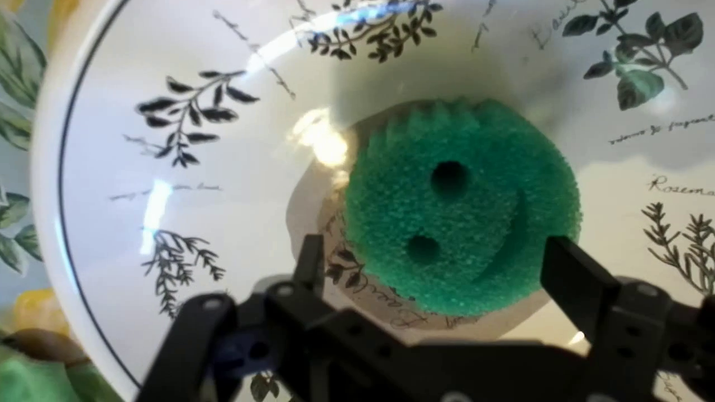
[request] Determine the distance from point (484, 238) to the sponge located at (475, 168).
[reply] 30 millimetres
[request] Locate the bowl and estimate the distance from the camera (mm).
[reply] (195, 128), 195 millimetres
[request] How much distance separates the camera from point (523, 225)?
[reply] 166 millimetres
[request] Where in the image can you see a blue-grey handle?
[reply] I don't see a blue-grey handle.
